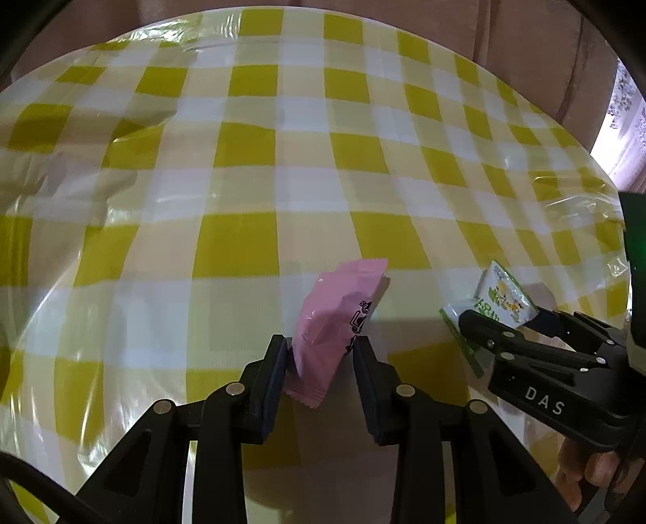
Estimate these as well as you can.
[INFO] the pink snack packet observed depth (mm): 106
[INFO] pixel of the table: column 250, row 242
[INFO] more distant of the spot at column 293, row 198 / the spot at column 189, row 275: spot at column 293, row 198
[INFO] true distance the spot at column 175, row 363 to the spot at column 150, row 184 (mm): 150
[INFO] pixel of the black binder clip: Black binder clip not visible
